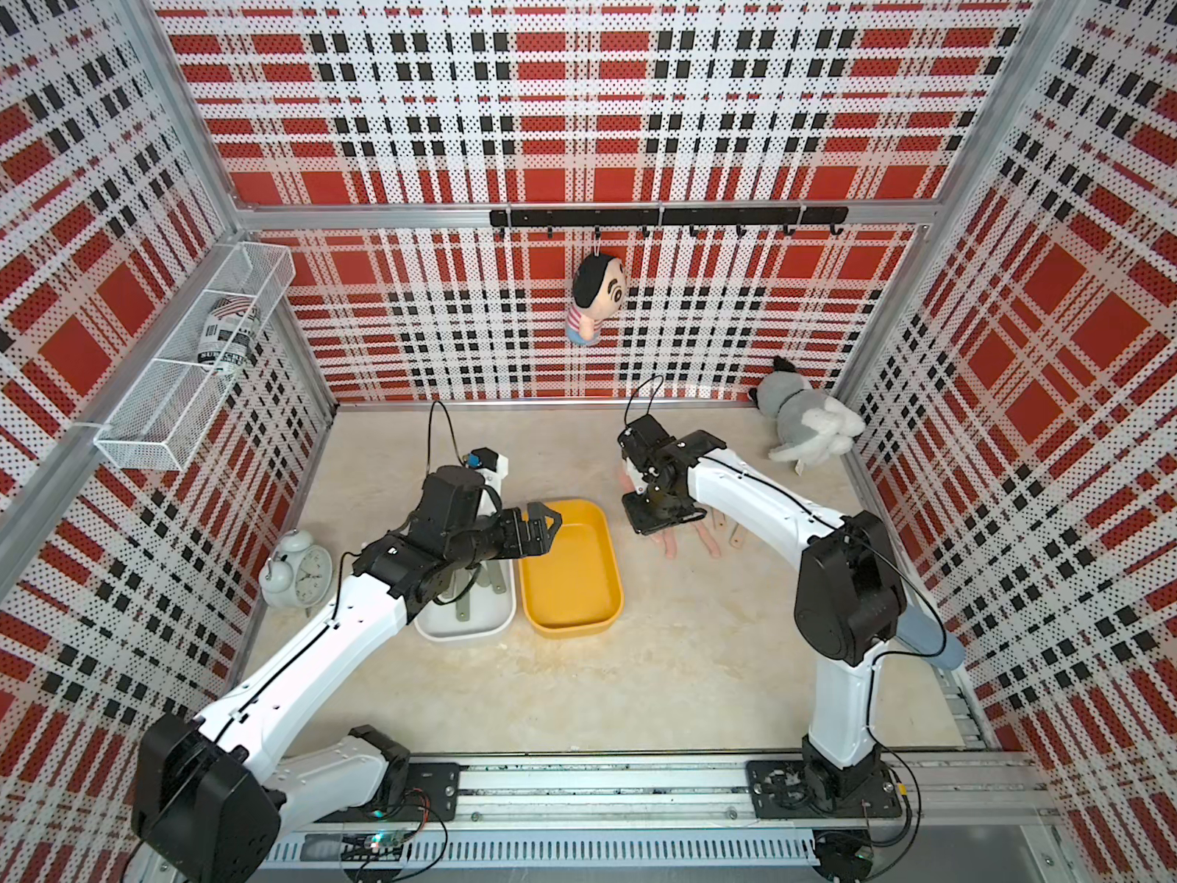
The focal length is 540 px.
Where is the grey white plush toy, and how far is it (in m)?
(813, 427), 1.039 m
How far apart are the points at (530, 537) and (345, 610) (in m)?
0.253
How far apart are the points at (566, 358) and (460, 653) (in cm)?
66.1
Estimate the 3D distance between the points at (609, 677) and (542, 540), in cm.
31.3
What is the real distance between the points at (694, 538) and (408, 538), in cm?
58.8
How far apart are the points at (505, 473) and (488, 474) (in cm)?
2.9
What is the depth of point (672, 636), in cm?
90.2
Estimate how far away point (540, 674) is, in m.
0.862
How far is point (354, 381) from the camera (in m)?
1.236
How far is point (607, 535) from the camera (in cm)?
94.3
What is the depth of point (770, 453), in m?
1.077
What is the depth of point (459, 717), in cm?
82.6
